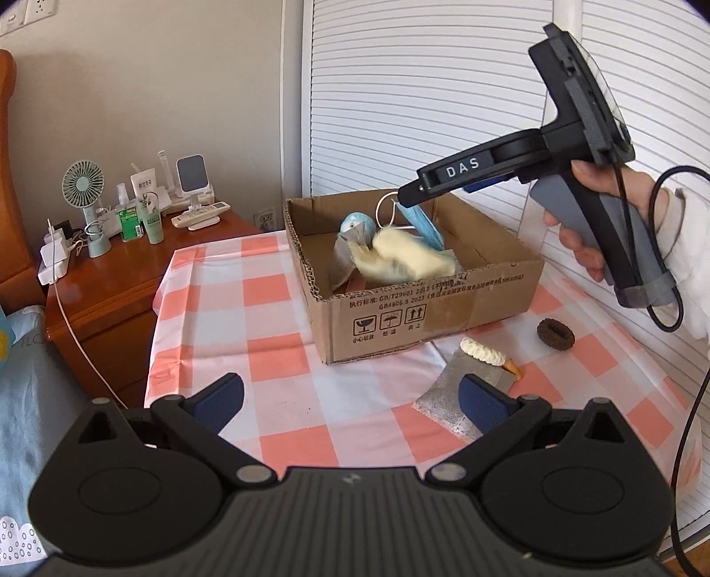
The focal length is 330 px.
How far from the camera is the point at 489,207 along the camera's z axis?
0.61 meters

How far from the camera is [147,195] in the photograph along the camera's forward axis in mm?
544

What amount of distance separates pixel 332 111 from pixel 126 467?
971mm

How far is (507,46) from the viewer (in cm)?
42.0

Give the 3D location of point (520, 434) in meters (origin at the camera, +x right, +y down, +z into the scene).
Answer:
(0.043, 0.034, 0.071)

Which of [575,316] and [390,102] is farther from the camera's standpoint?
[390,102]

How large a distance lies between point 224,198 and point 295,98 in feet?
1.29

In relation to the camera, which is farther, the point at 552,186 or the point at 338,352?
the point at 338,352

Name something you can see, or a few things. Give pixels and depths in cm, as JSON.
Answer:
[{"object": "open cardboard box", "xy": [413, 283], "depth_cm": 27.4}, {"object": "silver foil pouch", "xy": [448, 394], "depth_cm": 26.2}, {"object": "bench", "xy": [283, 337], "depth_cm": 33.1}, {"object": "dark brown scrunchie", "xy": [556, 335], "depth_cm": 32.0}]

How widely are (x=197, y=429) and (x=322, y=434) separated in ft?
0.62

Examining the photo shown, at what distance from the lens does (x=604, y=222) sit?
15.9 centimetres

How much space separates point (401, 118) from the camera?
26.89 inches

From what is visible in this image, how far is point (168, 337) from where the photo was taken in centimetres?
31.7

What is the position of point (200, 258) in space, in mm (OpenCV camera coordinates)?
(-220, -58, 445)

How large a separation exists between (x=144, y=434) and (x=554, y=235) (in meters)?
0.61

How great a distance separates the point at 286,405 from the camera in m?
0.27

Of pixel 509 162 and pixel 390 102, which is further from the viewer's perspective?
pixel 390 102

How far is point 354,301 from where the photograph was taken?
0.26 m
